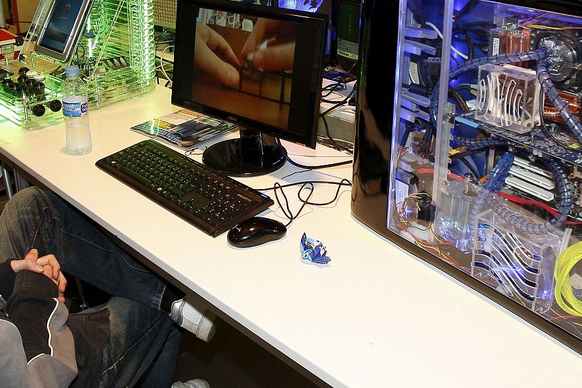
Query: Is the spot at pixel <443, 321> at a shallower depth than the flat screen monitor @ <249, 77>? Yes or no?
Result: yes
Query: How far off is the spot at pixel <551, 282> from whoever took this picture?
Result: 114.3 centimeters.
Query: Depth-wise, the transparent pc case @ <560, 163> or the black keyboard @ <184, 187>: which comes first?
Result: Pretty sure it's the transparent pc case.
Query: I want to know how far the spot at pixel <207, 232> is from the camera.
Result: 142.3 centimeters, roughly.
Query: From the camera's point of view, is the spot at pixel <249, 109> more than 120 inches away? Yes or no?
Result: no
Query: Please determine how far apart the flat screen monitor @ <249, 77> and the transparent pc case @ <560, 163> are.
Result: Just about 69.5 centimeters.
